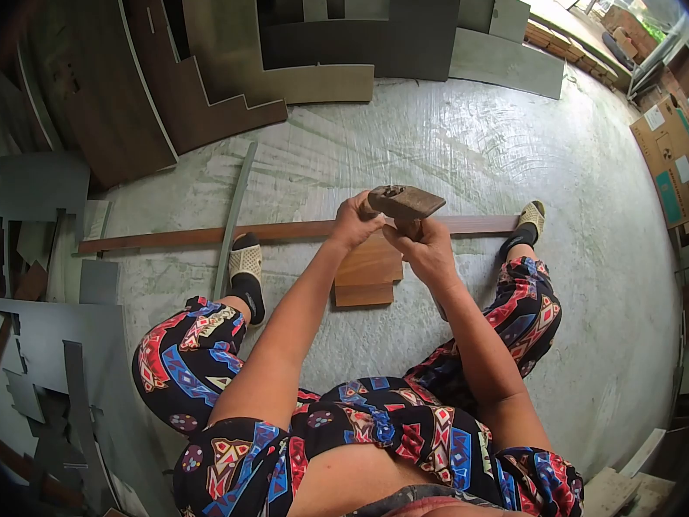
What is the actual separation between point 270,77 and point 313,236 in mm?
509

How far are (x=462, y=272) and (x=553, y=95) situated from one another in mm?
1187

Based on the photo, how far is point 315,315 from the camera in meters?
0.388

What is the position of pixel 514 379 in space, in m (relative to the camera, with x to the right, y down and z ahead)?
(0.226, 0.166, 0.278)

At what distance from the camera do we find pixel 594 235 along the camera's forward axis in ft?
2.426

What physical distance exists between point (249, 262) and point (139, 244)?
0.428 meters

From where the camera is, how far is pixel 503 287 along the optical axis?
44.7 centimetres

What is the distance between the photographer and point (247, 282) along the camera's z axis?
0.596 meters

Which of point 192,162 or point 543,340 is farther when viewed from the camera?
point 192,162

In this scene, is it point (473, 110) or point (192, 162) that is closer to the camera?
point (192, 162)

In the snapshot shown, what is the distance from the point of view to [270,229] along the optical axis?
0.648 metres

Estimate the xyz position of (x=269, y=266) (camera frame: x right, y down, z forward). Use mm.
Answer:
(-190, 20, 662)

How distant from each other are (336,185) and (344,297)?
0.984 ft

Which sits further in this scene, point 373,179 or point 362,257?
point 373,179

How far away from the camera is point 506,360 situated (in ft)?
0.950

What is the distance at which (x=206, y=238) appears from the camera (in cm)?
66.7

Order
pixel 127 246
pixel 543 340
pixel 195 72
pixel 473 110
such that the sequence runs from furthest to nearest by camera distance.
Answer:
1. pixel 473 110
2. pixel 127 246
3. pixel 195 72
4. pixel 543 340

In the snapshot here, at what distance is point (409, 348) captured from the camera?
63.7 centimetres

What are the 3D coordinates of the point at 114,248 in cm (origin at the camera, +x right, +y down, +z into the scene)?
(-78.1, -2.1, 65.7)

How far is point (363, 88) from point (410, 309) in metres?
0.674

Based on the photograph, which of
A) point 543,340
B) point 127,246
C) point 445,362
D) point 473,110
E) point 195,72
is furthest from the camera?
point 473,110

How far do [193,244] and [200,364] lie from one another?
51.2cm

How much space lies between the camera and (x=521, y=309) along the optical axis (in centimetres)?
34.0
